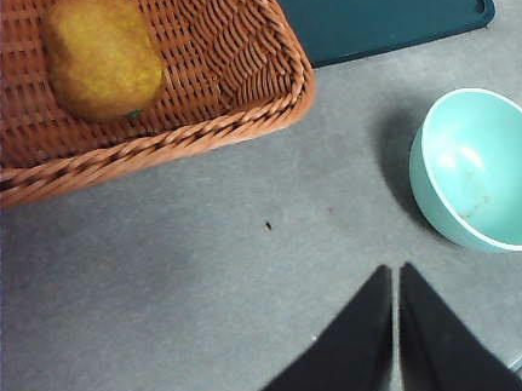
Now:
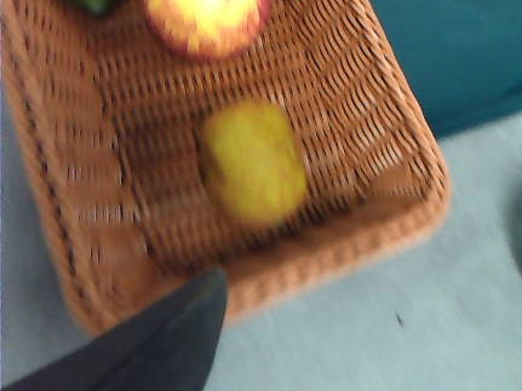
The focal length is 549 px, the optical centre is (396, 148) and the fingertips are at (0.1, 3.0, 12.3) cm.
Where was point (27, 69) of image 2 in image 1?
out of view
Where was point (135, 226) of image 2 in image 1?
out of view
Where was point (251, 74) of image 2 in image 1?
out of view
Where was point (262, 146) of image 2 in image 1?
[114, 29]
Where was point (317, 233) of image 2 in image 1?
[176, 127]
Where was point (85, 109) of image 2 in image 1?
out of view
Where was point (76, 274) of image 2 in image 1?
out of view
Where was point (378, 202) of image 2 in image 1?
[242, 105]
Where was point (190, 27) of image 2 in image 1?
out of view
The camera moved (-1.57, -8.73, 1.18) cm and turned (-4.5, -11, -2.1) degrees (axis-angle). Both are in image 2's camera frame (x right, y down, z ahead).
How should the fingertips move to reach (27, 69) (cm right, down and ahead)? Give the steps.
In image 1: out of view, so can't triangulate
Depth ≈ 26.3 cm
Right of the camera = (x - centre x) · depth / focal length = (27 - 396) · 26.3 / 549 = -17.7 cm
Down from the camera = (y - centre y) · depth / focal length = (69 - 148) · 26.3 / 549 = -3.8 cm
From the fingertips = (right, down, depth) - fingertips = (-17.7, -3.8, 26.3) - (0.1, 3.0, 12.3) = (-17.8, -6.8, 14.0) cm
Between the fingers? no
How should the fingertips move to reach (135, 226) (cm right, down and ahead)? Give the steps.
In image 1: out of view, so can't triangulate
Depth ≈ 30.1 cm
Right of the camera = (x - centre x) · depth / focal length = (135 - 396) · 30.1 / 549 = -14.3 cm
Down from the camera = (y - centre y) · depth / focal length = (226 - 148) · 30.1 / 549 = 4.3 cm
From the fingertips = (right, down, depth) - fingertips = (-14.3, 4.3, 30.1) - (0.1, 3.0, 12.3) = (-14.4, 1.3, 17.8) cm
Between the fingers? no
